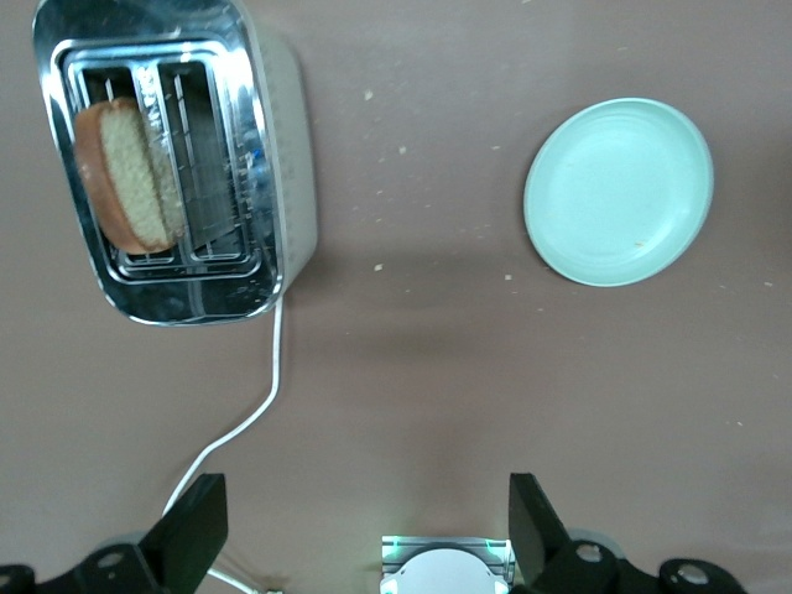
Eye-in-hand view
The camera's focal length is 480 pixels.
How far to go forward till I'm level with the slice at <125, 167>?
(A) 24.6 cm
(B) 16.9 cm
B
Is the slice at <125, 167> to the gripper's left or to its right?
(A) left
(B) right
A
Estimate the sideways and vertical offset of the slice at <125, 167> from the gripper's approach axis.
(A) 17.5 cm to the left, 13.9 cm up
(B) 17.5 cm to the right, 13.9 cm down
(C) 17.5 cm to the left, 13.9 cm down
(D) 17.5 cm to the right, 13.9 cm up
A
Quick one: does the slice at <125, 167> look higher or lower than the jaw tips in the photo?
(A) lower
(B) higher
B
